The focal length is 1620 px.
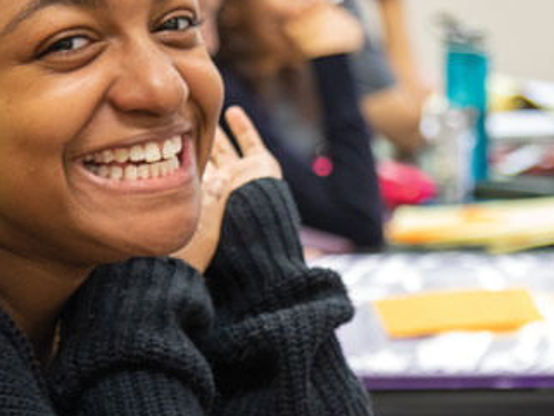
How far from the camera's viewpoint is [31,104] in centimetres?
100

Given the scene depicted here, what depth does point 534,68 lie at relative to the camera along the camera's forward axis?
18.7ft

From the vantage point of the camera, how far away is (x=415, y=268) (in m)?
1.98

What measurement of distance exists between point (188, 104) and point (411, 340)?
642 mm

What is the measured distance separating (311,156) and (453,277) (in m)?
0.70

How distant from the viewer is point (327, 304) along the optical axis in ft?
3.78

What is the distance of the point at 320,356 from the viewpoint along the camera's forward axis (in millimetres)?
1148

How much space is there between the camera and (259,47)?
2.49 meters

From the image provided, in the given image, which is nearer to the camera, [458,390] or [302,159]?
[458,390]

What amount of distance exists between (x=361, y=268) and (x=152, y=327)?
3.12 feet

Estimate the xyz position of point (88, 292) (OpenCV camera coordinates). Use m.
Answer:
(-0.12, 0.06, 1.11)

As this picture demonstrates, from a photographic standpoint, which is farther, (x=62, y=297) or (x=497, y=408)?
(x=497, y=408)

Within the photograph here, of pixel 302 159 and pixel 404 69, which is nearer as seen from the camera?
pixel 302 159

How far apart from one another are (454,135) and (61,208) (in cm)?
165

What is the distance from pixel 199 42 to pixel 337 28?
4.56 ft

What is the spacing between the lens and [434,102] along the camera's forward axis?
3.43m

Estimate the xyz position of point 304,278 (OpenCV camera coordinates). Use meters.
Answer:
(0.02, 0.05, 1.18)

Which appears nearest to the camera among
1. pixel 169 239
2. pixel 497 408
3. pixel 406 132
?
pixel 169 239

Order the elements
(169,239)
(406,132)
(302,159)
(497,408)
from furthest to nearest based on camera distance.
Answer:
(406,132), (302,159), (497,408), (169,239)

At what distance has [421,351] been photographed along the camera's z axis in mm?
1630

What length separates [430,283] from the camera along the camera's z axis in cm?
189

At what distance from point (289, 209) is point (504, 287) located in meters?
0.66

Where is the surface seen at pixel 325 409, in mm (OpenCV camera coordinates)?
(33, 140, 1127)
